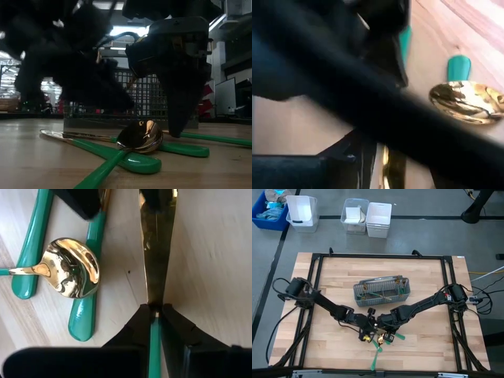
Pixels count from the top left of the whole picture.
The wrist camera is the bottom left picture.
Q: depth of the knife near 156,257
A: 9.9 cm.
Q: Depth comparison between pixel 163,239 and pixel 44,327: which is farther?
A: Pixel 44,327, by depth.
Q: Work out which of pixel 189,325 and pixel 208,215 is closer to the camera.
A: Pretty sure it's pixel 189,325.
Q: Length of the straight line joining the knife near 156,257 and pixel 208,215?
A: It comes to 3.8 cm.
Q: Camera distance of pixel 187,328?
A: Roughly 7.0 cm.
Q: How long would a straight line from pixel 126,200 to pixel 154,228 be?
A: I'd say 3.0 cm.
